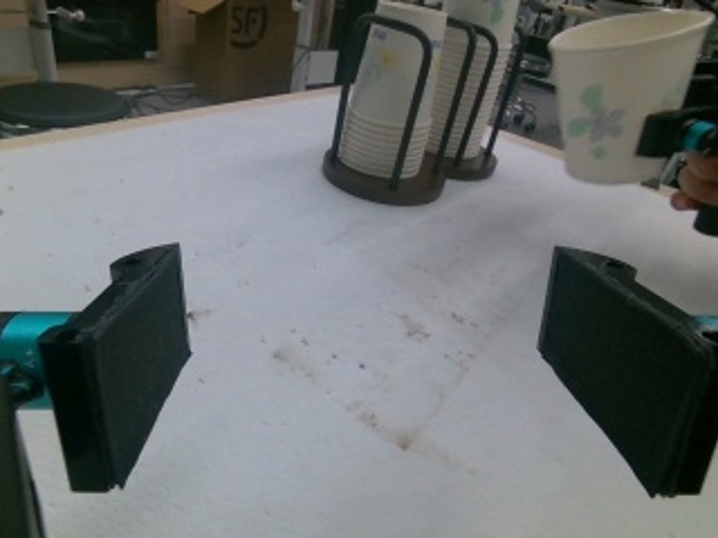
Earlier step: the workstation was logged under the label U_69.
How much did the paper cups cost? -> The photo can't show what the cups cost.
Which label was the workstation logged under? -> U_69
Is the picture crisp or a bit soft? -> A bit soft and grainy
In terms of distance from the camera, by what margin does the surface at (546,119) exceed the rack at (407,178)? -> 306.5 cm
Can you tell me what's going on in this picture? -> A gripper's two black jaws are open over a stained white table, with stacks of paper cups in a holder behind and another cup held up at the right.
